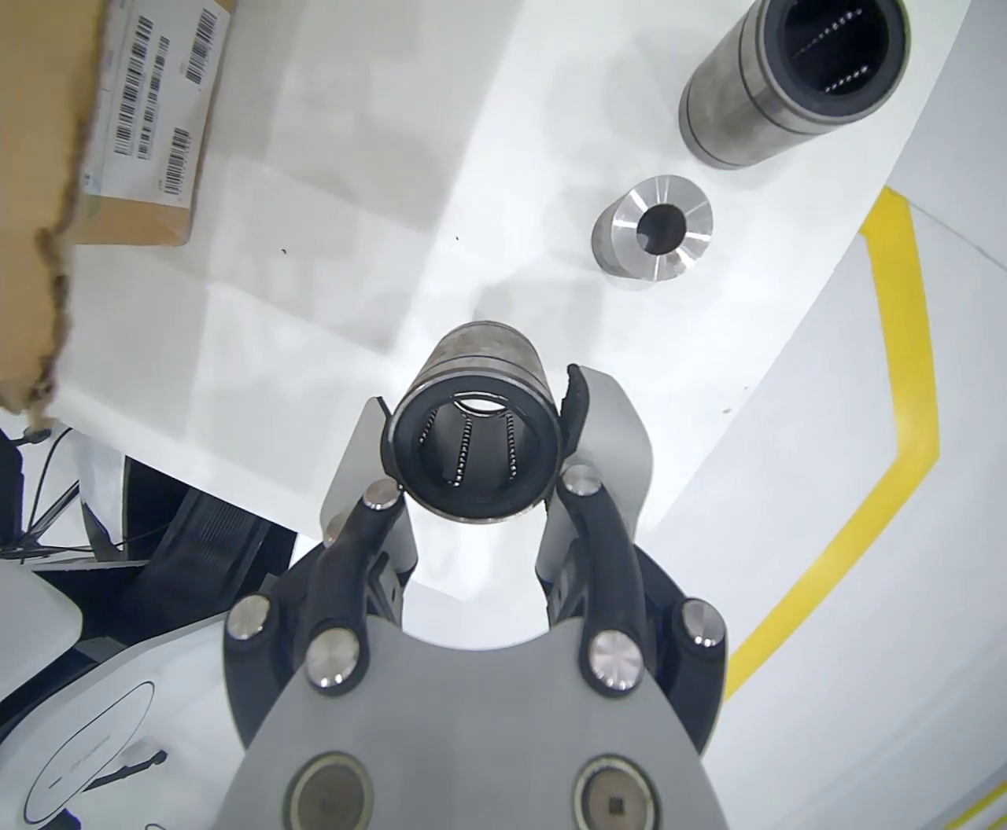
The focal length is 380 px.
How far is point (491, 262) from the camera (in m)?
0.198
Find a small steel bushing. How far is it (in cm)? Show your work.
Location: (651, 228)
Edges: (625, 195), (684, 271)
Apparent size = sqrt((684 - 625)^2 + (271 - 195)^2) = 96 px
Actual size: about 3.7 cm
Depth = focal length * actual size / apparent size = 380 * 3.7 / 96 = 14.6 cm
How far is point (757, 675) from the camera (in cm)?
100.4
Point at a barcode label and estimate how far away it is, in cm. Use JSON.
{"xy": [159, 103], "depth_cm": 15.5}
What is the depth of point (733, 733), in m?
1.084
